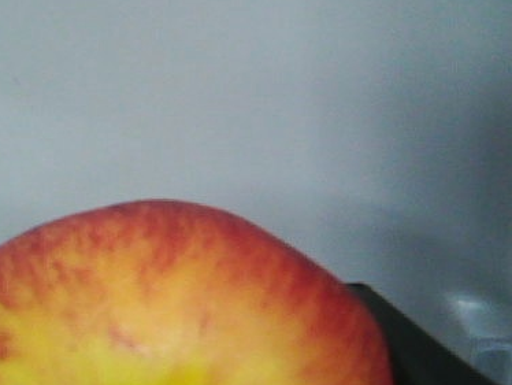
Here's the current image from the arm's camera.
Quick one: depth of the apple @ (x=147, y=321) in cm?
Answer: 7.9
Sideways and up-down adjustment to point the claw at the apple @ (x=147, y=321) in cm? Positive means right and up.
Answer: -0.2, 2.5
